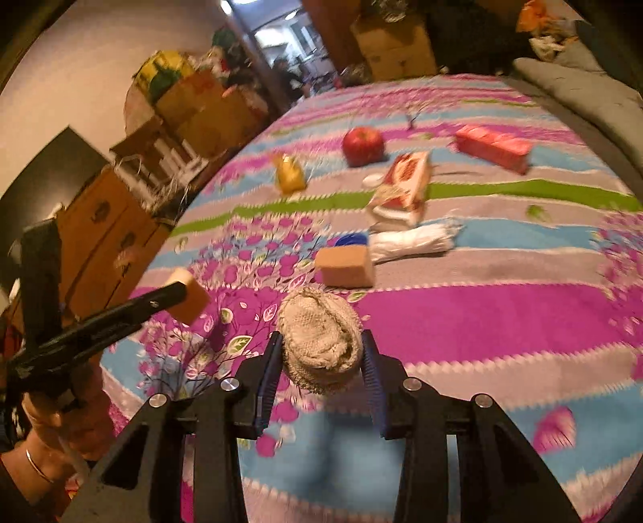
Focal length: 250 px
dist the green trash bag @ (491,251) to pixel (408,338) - Not in view
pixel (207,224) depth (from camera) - 46.0 centimeters
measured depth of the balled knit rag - 11.1 centimeters
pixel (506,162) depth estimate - 26.8 centimeters
